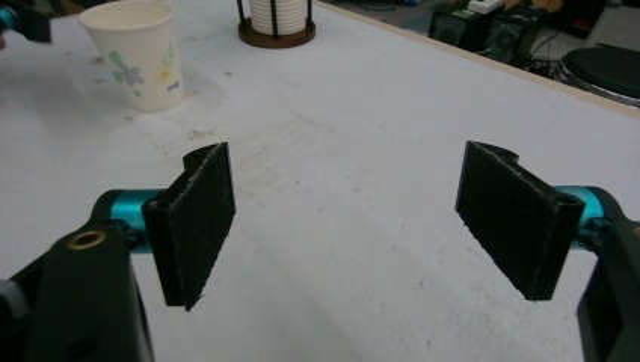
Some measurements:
Operator: Tell me which of the cup @ (141, 52) and the surface at (203, 62) sits nearer to the lens.
Robot: The cup @ (141, 52)
Operator: Tell me which of the surface at (341, 296) and the surface at (375, 89) sits nearer to the lens.
Robot: The surface at (341, 296)
Operator: Tell me which of the surface at (507, 83) and the surface at (453, 309) sits nearer to the lens.
Robot: The surface at (453, 309)
Operator: Tell me which of the surface at (184, 141) and the surface at (273, 62) sits nearer to the lens.
Robot: The surface at (184, 141)
Operator: How far is the surface at (203, 62) to the cup @ (141, 52)?
Robot: 12.6 centimetres
